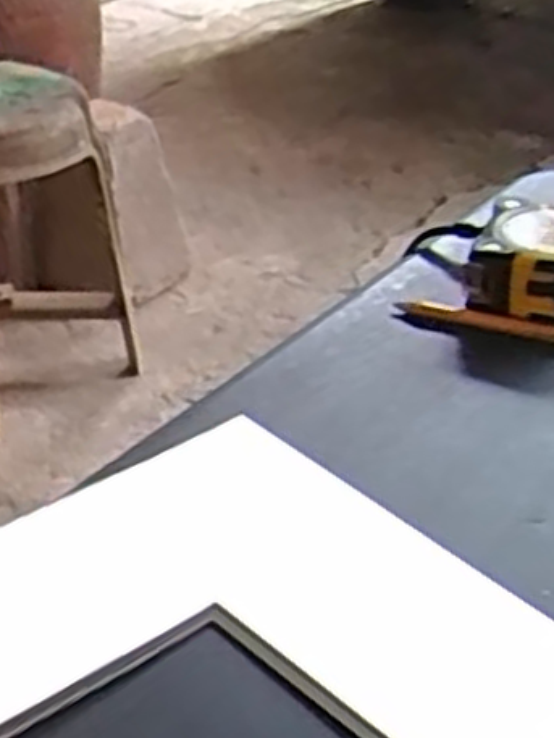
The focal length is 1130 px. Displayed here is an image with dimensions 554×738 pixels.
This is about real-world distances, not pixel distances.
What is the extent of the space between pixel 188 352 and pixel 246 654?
157.6cm

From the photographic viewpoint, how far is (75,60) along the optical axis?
79.43 inches

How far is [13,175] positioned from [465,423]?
47.48 inches

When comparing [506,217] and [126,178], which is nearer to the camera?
[506,217]

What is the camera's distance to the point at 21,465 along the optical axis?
164.8 centimetres

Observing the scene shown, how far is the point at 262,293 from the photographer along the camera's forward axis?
2064 millimetres

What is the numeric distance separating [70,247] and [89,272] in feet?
0.204

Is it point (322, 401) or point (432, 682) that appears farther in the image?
point (322, 401)

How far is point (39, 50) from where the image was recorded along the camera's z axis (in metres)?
1.967

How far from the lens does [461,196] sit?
2.422 m

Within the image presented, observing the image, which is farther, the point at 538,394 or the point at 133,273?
the point at 133,273

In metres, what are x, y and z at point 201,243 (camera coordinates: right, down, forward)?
(-0.147, -0.246, 2.260)

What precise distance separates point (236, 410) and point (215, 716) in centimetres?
15.8

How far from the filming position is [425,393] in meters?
0.494

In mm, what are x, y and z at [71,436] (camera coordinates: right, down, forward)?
(-303, 102, 1705)

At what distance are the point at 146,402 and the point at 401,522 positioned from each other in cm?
137.0

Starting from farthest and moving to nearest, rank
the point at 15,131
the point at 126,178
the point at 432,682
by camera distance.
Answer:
the point at 126,178
the point at 15,131
the point at 432,682

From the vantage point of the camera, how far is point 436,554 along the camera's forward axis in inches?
15.69

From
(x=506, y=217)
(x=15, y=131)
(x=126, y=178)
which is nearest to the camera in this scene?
(x=506, y=217)

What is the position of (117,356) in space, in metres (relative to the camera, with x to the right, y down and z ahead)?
(-0.258, -0.020, 1.866)

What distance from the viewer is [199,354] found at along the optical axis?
1.906 meters

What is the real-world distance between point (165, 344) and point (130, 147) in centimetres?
34.1

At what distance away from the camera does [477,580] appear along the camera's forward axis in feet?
1.269
